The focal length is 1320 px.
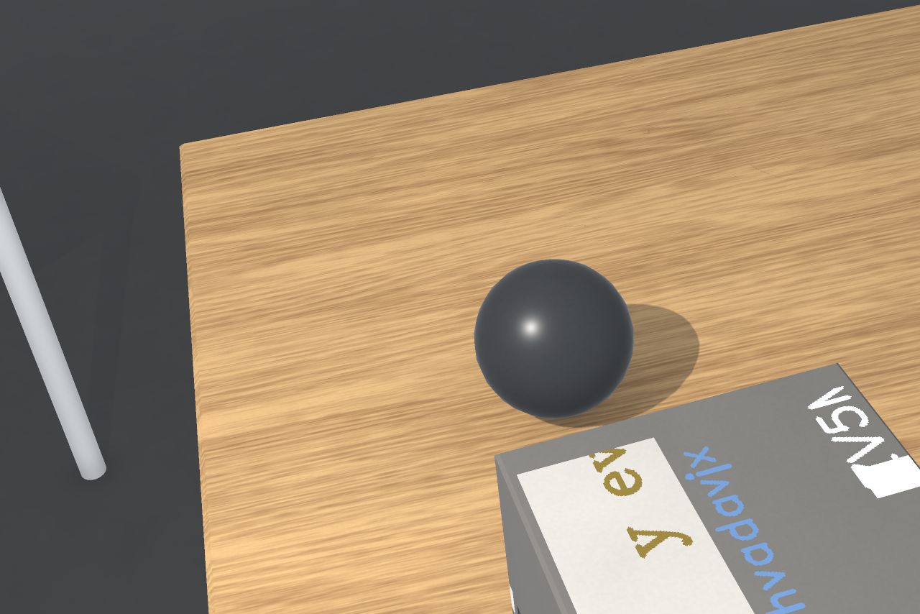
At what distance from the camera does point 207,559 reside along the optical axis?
33.5 centimetres

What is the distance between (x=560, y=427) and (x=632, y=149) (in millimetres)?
141

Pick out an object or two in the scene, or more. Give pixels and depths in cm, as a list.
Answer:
- ball (553, 338): 33.3 cm

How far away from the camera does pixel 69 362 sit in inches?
63.76

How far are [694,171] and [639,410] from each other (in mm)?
119

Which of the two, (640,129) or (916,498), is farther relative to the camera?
(640,129)

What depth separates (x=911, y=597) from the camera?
8.36 inches

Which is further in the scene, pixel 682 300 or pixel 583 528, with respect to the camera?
pixel 682 300

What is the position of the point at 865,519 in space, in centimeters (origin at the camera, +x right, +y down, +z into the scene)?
(7.0, 3.6, 22.6)

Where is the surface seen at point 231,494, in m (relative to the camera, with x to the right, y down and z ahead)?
(-0.061, 0.050, 0.351)

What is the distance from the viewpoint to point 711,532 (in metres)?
0.23

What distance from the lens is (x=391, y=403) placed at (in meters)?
0.37

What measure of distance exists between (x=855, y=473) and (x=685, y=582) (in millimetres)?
40

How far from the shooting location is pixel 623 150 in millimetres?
462

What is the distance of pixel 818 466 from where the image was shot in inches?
9.30

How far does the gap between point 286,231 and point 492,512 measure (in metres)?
0.15

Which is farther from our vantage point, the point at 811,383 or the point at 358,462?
the point at 358,462

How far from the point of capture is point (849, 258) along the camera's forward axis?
40.3 cm
